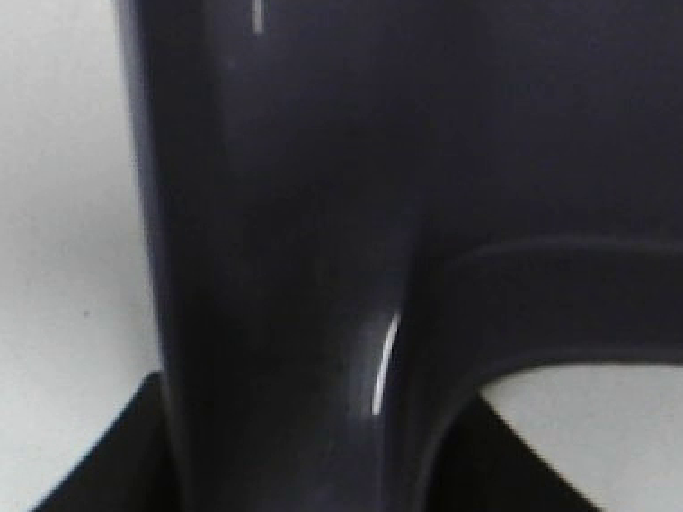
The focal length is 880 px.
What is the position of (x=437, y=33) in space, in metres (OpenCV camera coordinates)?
(0.012, -0.027, 0.107)

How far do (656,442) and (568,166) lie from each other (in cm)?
3.9

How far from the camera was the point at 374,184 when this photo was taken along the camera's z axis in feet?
0.376

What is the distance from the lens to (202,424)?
0.127m

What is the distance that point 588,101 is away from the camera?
111 mm

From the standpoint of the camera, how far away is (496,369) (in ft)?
0.401

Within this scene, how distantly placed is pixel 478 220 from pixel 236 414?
44 mm

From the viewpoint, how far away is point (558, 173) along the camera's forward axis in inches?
4.51

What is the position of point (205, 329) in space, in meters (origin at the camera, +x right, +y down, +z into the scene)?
(-0.019, 0.010, 0.122)

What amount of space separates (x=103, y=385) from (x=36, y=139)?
1.51 inches

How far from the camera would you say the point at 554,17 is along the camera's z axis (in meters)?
0.107

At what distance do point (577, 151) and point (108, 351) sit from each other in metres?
0.068

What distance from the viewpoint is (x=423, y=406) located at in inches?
4.68

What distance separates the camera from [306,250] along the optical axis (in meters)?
0.119

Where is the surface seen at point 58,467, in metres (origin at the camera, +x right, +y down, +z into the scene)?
(-0.043, 0.032, 0.135)

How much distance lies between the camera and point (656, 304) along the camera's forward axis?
0.396 feet

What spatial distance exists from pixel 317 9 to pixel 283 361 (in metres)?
0.048

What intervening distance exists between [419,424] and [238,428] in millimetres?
26
